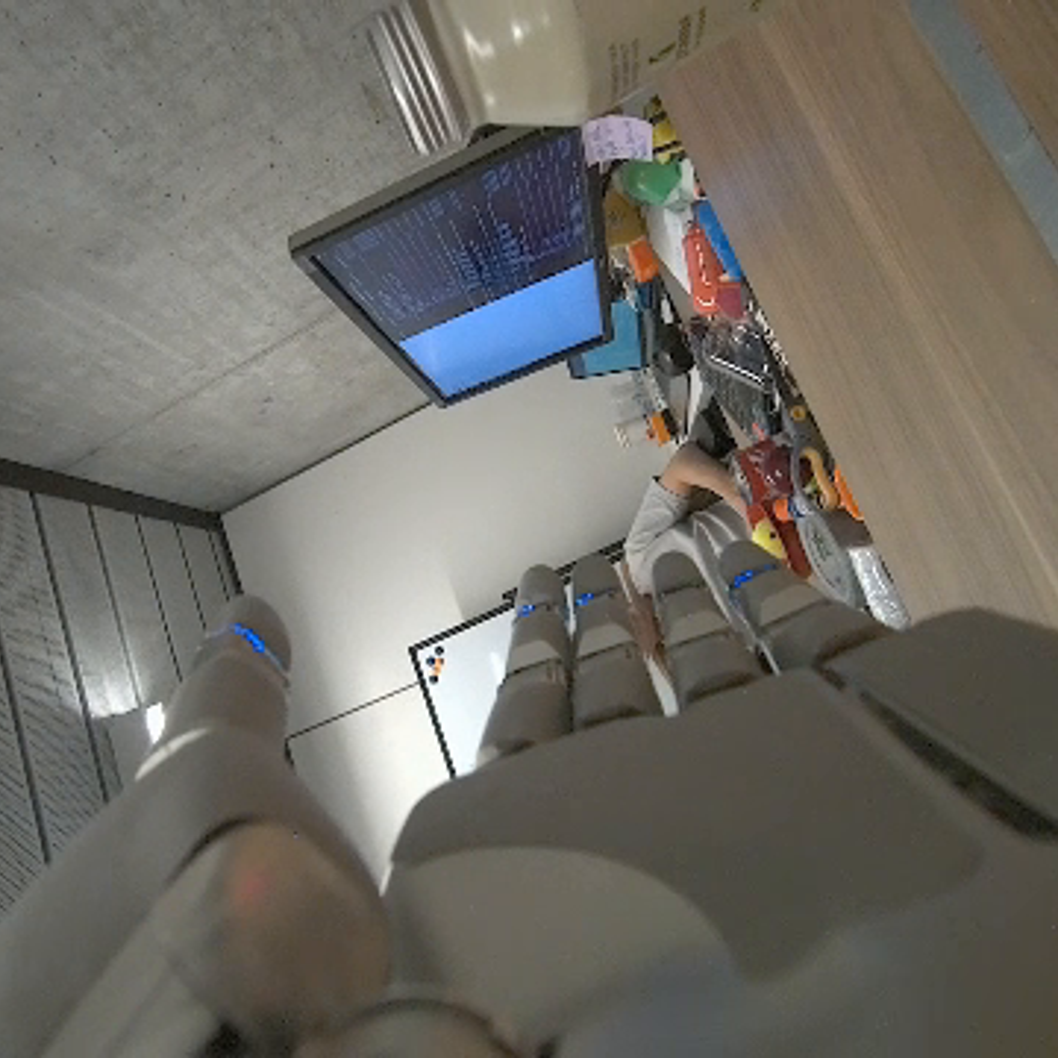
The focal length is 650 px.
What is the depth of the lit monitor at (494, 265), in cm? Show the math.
Actual size ≈ 37.1 cm
Opposite edges: (371, 336), (601, 205)
Apparent size = √((601 - 371)² + (336 - 205)²) = 265 px
Depth = focal length × actual size / apparent size = 650 × 37.1 / 265 = 91.0 cm
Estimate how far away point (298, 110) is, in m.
1.163
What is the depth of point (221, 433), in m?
2.105
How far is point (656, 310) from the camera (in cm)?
143.7
